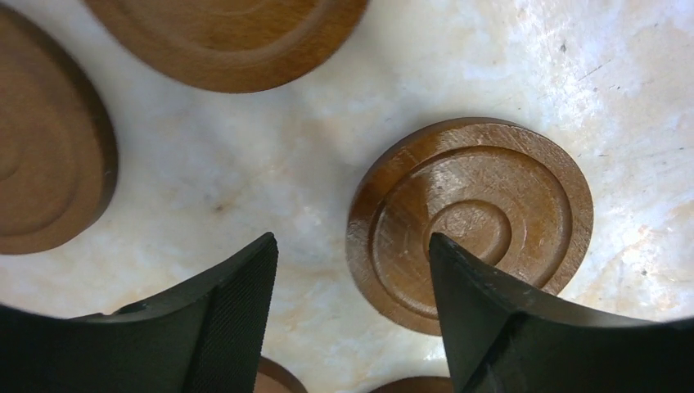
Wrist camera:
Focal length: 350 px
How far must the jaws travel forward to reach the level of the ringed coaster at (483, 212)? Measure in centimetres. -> Around 1.5 cm.
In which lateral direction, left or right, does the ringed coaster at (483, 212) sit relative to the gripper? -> Right.
